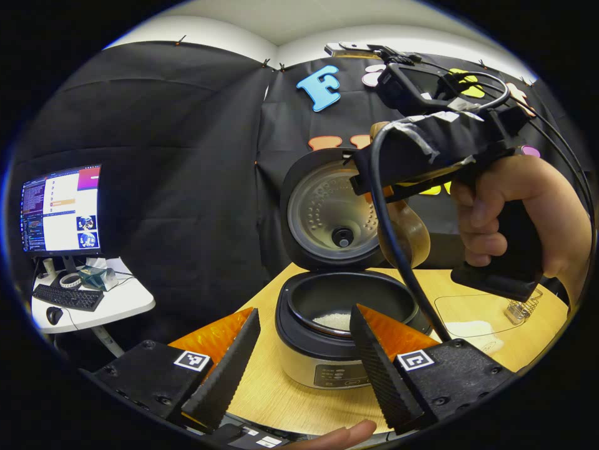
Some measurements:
the camera and the rice cooker located at (341, 324) less than 50 cm apart? True or false?
True
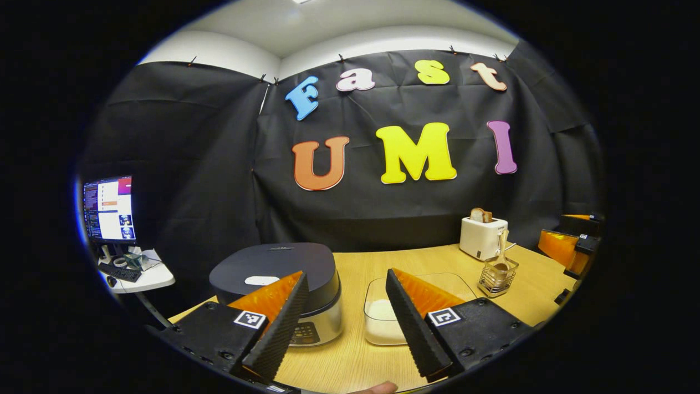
the camera and the surface at (285, 240) less than 50 cm apart? True or false?
False
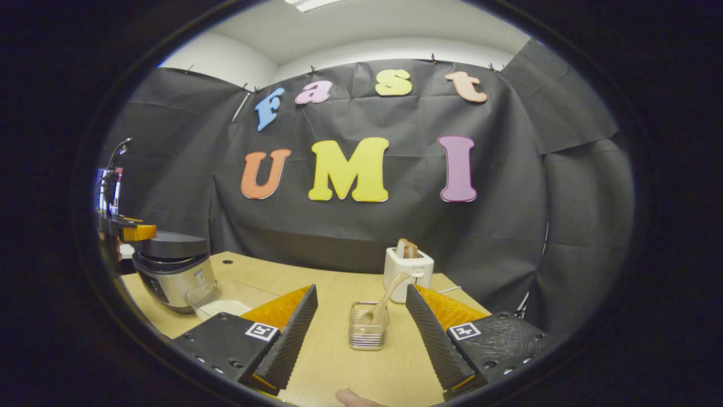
the camera and the surface at (348, 352) less than 60 cm apart? True or false?
True
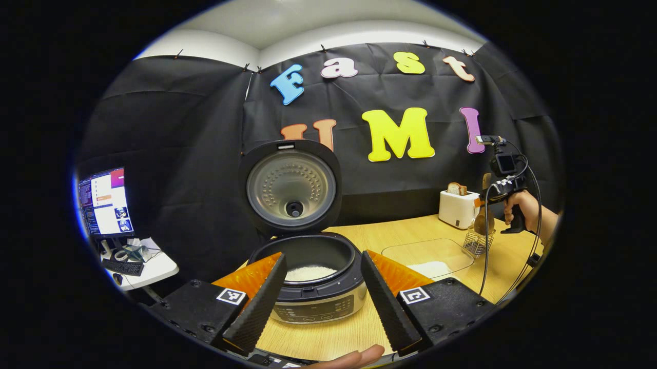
the camera and the surface at (457, 203) less than 30 cm apart? True or false?
False
